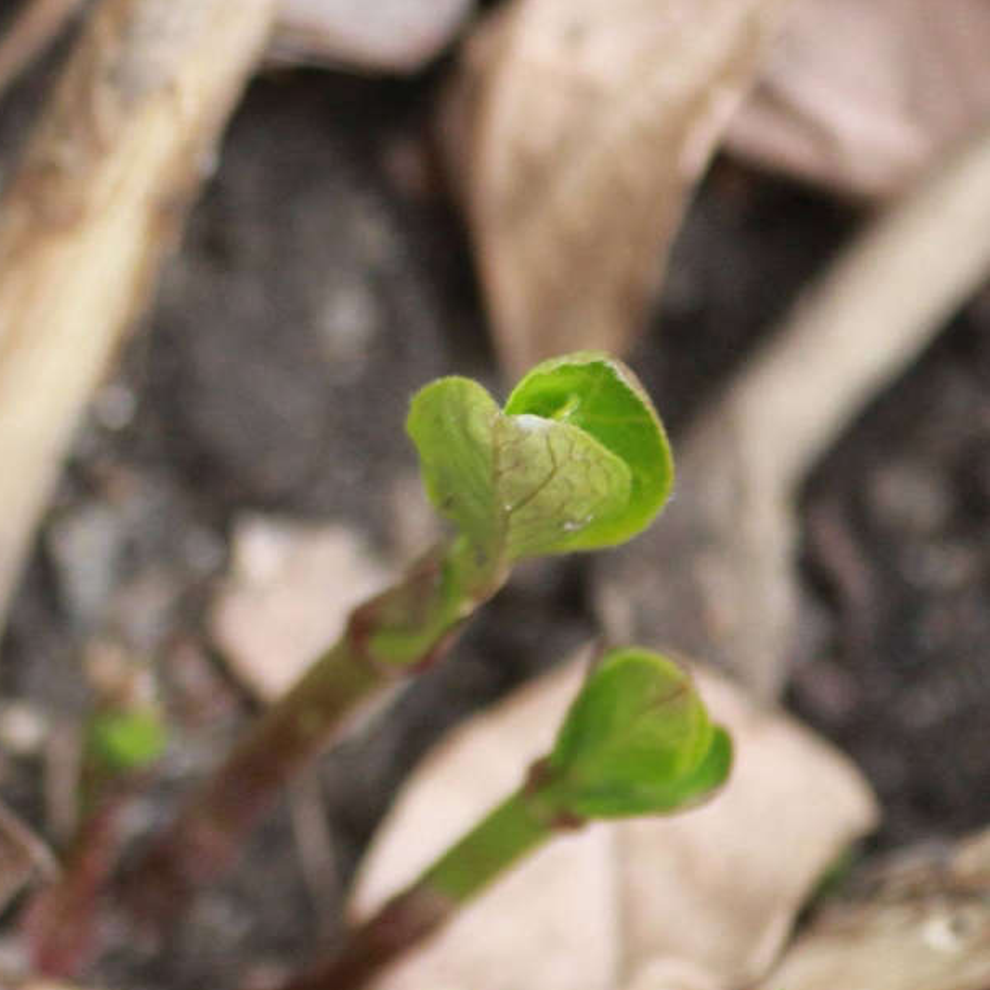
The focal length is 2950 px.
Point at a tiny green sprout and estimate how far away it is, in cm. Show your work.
Location: (495, 521)
Endpoints: (150, 888), (627, 374)
Apparent size = sqrt((627 - 150)^2 + (888 - 374)^2) = 701 px
Physical size ≈ 4.6 cm
Distance from the camera = focal length * physical size / apparent size = 2950 * 4.6 / 701 = 19.4 cm
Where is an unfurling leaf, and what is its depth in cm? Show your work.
Location: (542, 460)
Endpoints: (424, 470), (669, 450)
Apparent size = sqrt((669 - 424)^2 + (470 - 450)^2) = 246 px
Physical size ≈ 1.5 cm
Distance from the camera = focal length * physical size / apparent size = 2950 * 1.5 / 246 = 18.0 cm
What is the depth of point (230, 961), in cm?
25.7
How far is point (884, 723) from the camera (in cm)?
28.1
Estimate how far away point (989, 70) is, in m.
0.295
